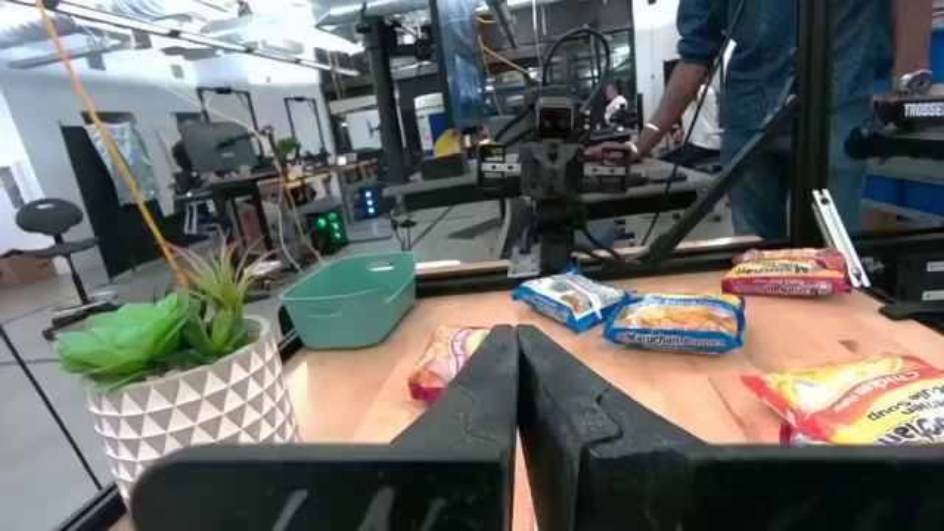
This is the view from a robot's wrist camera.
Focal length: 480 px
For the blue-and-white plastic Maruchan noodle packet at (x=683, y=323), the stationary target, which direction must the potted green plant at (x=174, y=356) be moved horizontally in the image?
Right.
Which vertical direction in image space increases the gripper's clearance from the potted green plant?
Up.
